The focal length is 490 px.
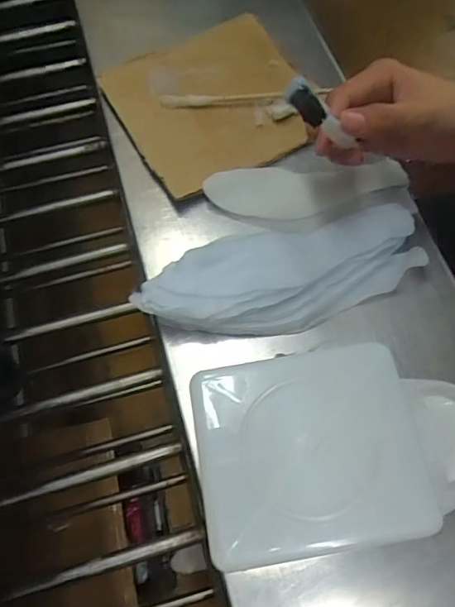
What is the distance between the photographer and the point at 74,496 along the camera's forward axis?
64.8cm

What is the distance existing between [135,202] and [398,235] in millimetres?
221

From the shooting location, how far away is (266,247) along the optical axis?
373 mm

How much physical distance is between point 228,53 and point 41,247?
1.411 feet

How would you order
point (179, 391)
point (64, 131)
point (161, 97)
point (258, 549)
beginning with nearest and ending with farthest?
1. point (258, 549)
2. point (179, 391)
3. point (161, 97)
4. point (64, 131)

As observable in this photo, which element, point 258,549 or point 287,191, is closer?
point 258,549

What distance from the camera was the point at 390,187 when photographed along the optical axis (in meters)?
0.414

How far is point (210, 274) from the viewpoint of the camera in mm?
356

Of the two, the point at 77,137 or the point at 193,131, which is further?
the point at 77,137

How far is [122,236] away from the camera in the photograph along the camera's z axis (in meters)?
0.776

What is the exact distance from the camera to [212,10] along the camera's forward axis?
55.6 centimetres

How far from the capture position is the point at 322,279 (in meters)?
0.368

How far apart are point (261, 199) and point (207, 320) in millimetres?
131

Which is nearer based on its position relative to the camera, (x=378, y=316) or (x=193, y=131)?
(x=378, y=316)

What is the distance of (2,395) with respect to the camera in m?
0.394

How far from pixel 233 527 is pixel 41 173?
73.3 centimetres

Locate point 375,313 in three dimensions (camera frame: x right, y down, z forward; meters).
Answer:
(0.116, 0.007, 0.382)

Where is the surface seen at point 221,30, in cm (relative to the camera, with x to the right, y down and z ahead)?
(-0.6, -27.9, 49.7)

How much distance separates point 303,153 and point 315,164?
0.056 feet

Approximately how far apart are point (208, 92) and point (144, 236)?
0.163 m

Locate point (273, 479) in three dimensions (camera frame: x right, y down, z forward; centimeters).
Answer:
(2.2, 8.5, 23.6)

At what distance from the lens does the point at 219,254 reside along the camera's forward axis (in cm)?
36.2

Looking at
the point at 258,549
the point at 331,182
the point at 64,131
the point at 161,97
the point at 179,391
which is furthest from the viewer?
the point at 64,131
